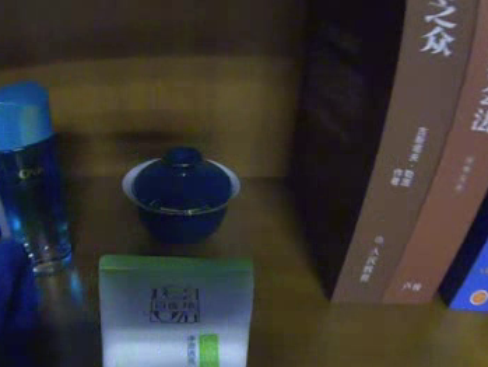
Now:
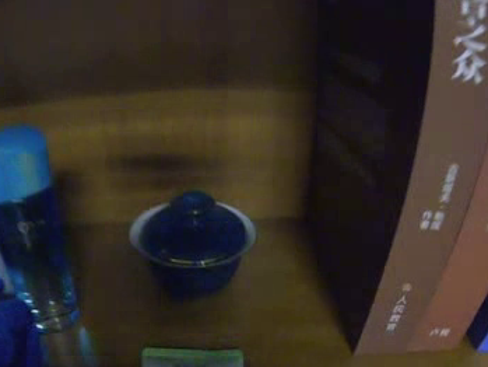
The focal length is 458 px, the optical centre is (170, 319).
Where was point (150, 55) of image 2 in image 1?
[147, 23]
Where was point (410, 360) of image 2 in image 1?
[384, 312]
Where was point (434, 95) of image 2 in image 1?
[404, 66]
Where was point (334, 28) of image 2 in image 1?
[323, 4]
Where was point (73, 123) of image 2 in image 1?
[71, 85]
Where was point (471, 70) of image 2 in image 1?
[441, 45]
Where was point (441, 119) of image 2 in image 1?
[410, 87]
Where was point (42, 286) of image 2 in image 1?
[38, 232]
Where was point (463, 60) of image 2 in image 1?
[433, 36]
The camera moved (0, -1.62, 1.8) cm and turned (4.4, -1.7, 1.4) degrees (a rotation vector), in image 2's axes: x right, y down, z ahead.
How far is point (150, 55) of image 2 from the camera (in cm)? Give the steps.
Same point in image 1: (147, 23)
Lens distortion: too large to triangulate
Depth ≈ 26.3 cm
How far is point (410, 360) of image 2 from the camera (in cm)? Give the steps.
Same point in image 1: (384, 312)
Lens distortion: too large to triangulate
Depth ≈ 24.3 cm
